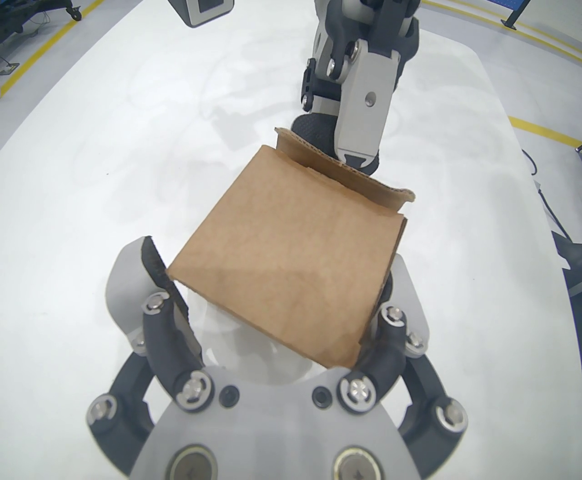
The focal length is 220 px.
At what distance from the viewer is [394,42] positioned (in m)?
0.089

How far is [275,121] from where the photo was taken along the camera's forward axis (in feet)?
0.779

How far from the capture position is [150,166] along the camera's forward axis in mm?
201

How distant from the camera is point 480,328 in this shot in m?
0.172

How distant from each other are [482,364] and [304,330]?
182 mm

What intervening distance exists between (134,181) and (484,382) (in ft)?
1.103

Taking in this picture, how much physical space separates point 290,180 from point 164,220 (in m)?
0.126

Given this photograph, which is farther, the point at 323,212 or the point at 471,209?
the point at 471,209

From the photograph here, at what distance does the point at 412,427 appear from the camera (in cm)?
6.3

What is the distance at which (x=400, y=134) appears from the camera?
0.821ft

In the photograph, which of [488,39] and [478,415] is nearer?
[478,415]

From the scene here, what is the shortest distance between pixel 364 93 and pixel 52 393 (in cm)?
25.3

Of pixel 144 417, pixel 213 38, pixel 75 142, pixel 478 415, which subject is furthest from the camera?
pixel 213 38

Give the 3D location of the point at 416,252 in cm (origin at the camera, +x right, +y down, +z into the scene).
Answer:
(12.5, 0.8, 19.3)

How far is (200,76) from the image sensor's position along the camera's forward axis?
10.05 inches

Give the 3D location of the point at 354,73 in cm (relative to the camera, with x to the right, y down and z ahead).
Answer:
(3.4, -7.5, 9.3)

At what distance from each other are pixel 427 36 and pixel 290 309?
1.844 feet

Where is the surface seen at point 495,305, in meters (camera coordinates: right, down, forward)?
(0.193, 0.055, 0.180)

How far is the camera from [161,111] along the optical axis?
0.749ft

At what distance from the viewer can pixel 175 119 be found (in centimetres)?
22.6

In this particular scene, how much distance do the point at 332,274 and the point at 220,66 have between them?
31.1 centimetres

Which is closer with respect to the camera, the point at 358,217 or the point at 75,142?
the point at 358,217

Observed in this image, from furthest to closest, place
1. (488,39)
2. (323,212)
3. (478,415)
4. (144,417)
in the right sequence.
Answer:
(488,39)
(478,415)
(323,212)
(144,417)
